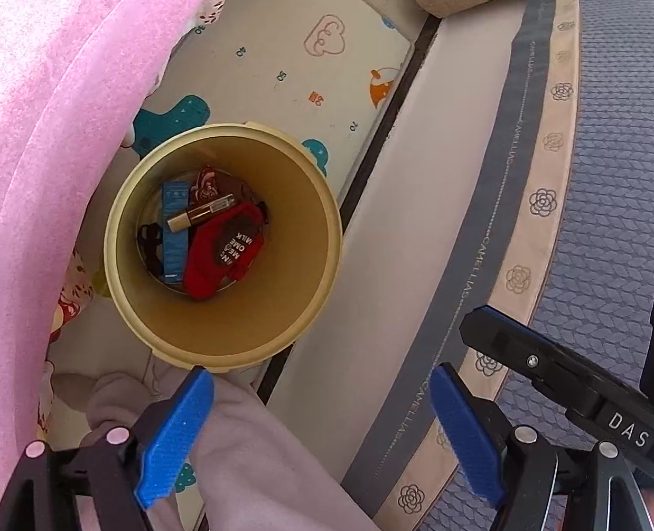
> how far away is the spot at pixel <395, 261> from the camera in this shot
Measure in millimeters.
544 mm
> Need the closer of the spot at pixel <453, 324> and the spot at pixel <324, 435> to the camera.
the spot at pixel <453, 324>
> What's the 3D distance the spot at pixel <259, 131> to the spot at pixel <158, 264> (millimeters)?
316 mm
> please estimate depth for the spot at pixel <308, 131>
Measure in millimeters.
647 mm
> At what distance from the camera does the spot at pixel <259, 131> appear (millimeters)?
336 mm
> distance camera the spot at pixel <513, 444>
Measure in millimeters.
67 mm
> How far does the spot at pixel <158, 264> lie from the point of view of this shot (millimeters)?
512 mm
